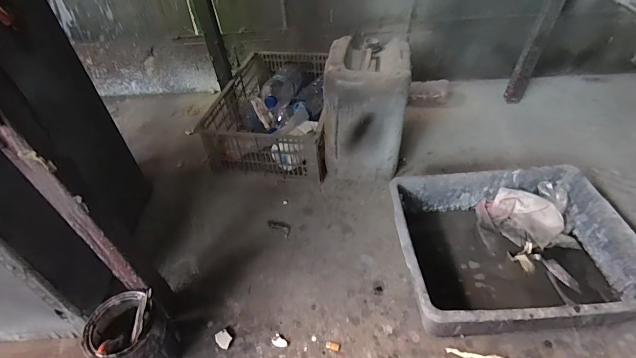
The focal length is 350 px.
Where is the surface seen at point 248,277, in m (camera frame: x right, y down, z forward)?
(-0.145, 0.206, 0.742)

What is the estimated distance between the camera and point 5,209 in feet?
1.62

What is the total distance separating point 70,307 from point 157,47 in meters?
0.88

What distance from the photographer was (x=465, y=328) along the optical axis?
0.60 m

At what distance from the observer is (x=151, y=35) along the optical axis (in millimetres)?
1154

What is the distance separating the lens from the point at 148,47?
1.18m

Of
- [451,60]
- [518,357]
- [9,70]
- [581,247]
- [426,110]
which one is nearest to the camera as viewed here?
[9,70]

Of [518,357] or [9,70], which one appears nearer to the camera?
[9,70]

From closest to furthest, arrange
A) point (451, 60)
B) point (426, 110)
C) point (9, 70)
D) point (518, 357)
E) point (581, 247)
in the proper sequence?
point (9, 70) < point (518, 357) < point (581, 247) < point (426, 110) < point (451, 60)

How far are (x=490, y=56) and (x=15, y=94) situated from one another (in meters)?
1.30

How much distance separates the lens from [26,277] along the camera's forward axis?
21.35 inches

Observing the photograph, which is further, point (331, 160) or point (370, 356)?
point (331, 160)

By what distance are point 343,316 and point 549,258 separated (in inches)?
16.15

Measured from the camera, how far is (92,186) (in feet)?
1.64

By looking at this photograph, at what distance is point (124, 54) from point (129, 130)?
0.905ft

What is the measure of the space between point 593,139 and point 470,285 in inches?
26.25

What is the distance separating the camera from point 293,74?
1.19m

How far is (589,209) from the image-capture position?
68.7 centimetres

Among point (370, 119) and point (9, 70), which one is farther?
point (370, 119)

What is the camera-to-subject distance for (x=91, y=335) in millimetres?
557

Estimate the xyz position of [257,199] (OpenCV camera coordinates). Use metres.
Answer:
(-0.154, 0.051, 0.902)

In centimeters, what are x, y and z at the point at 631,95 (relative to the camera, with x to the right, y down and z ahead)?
(99.3, -26.5, 112.3)

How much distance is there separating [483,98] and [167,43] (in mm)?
1042
